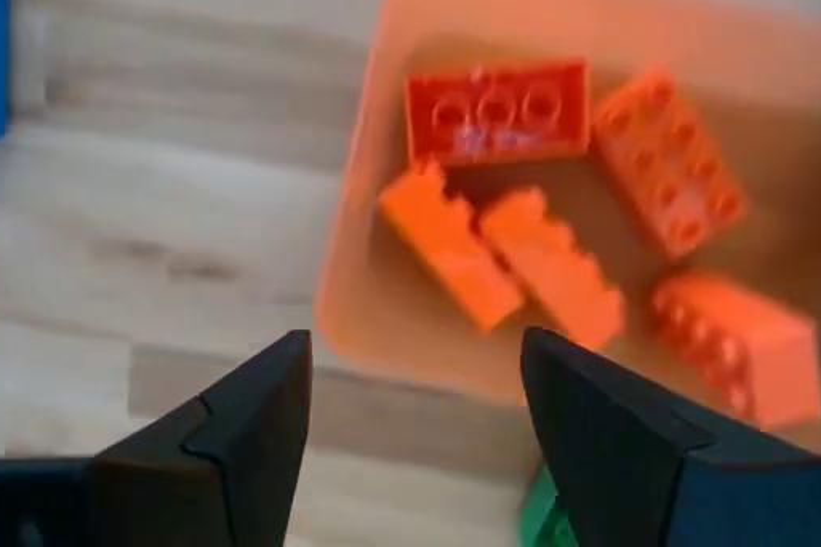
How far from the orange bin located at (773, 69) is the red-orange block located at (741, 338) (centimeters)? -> approx 10.7 cm
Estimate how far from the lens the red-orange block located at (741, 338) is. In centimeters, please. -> Somewhere near 16.4 cm.
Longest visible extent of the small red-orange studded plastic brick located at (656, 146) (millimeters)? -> around 63 mm
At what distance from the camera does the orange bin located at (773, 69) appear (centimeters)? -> The orange bin located at (773, 69) sits about 19.4 cm away.
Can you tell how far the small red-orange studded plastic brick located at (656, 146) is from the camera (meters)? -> 0.183 m, roughly.
